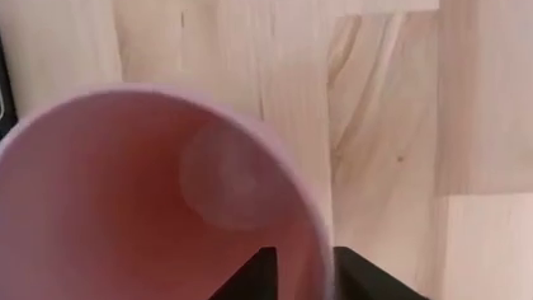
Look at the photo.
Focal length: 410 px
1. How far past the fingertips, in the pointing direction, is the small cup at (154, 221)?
5.0 centimeters.
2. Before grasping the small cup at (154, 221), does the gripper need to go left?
Yes.
